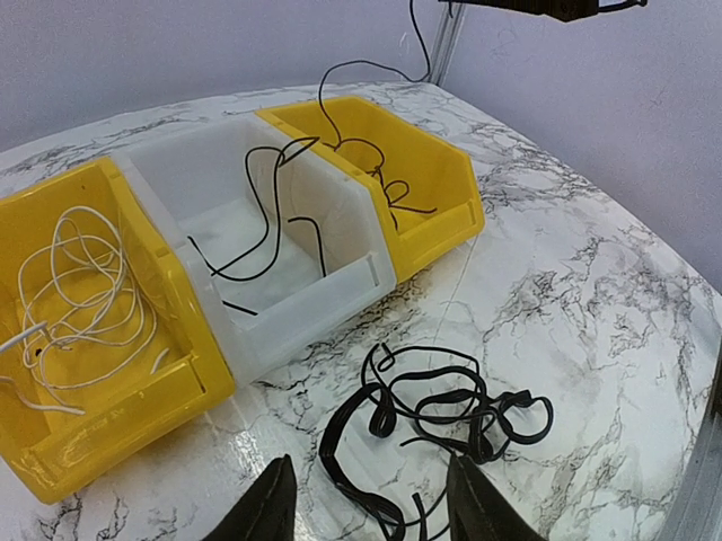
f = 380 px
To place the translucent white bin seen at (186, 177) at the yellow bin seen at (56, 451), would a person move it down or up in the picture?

Down.

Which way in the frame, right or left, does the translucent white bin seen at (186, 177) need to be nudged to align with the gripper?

Right.

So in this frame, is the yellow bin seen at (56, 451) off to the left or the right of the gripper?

Left.

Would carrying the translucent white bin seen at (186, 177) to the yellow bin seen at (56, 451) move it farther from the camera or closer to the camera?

Closer.

